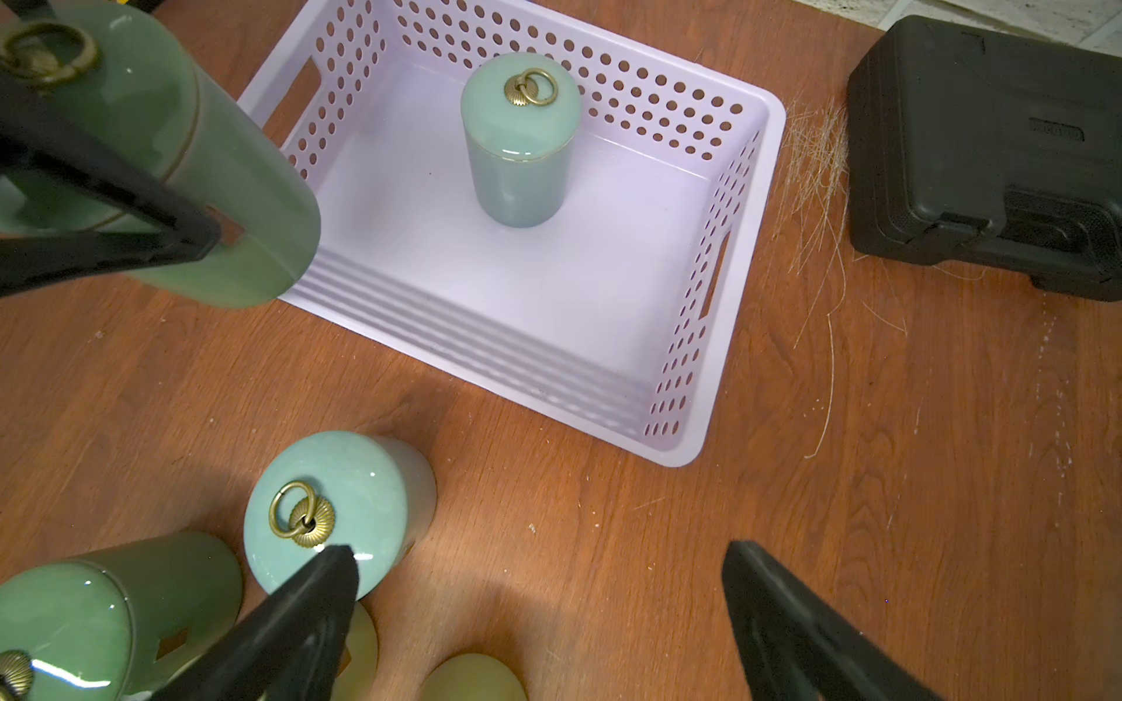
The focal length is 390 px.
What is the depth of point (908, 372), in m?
0.32
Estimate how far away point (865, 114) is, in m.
0.34
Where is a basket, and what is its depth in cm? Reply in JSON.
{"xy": [578, 312], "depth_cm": 31.4}
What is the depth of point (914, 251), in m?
0.32
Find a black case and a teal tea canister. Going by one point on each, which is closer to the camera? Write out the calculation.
Black case: pixel (987, 115), depth ≈ 30.6 cm
Teal tea canister: pixel (520, 103), depth ≈ 24.6 cm
Depths: 24.6 < 30.6
Answer: teal tea canister
